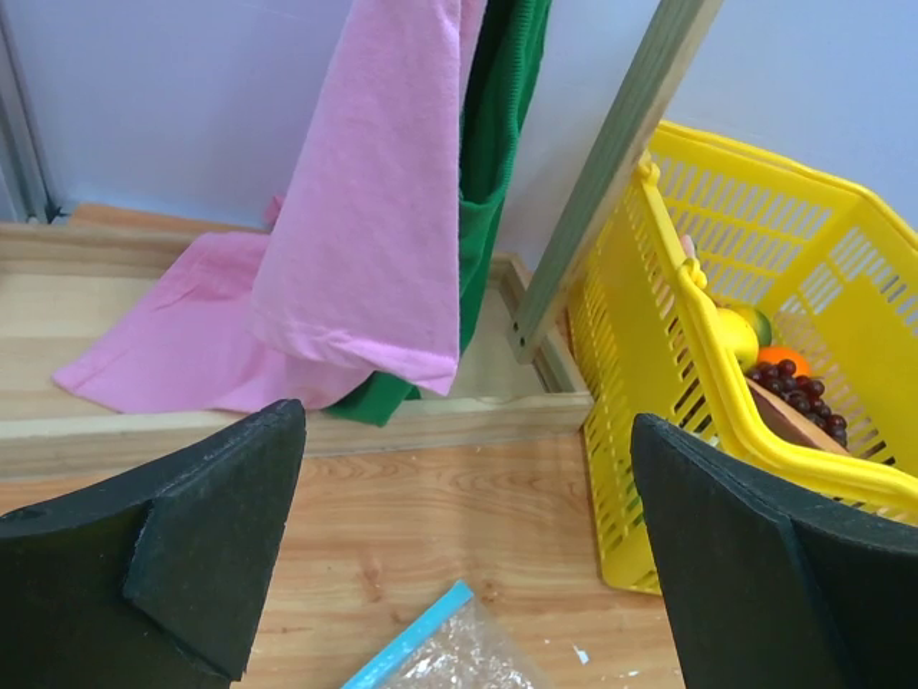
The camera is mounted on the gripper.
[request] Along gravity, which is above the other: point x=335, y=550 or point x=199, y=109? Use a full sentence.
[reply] The one that's higher is point x=199, y=109.
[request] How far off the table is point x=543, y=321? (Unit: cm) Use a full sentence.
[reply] Measured up from the table, point x=543, y=321 is at 6.6 cm.
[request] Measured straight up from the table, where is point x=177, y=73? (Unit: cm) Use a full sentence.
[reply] Relative to the table, the height of point x=177, y=73 is 14.8 cm.
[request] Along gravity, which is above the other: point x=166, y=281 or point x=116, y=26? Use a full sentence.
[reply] Of point x=166, y=281 and point x=116, y=26, point x=116, y=26 is higher.
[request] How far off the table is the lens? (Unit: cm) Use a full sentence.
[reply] The lens's height over the table is 42.4 cm.
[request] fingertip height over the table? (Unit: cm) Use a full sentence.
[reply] The tool tip's height over the table is 30.8 cm.
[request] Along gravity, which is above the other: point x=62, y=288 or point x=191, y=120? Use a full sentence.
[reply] The one that's higher is point x=191, y=120.
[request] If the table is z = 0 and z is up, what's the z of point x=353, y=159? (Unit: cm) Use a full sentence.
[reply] Point x=353, y=159 is 30.2 cm above the table.
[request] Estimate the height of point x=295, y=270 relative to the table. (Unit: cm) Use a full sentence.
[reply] Point x=295, y=270 is 23.6 cm above the table.
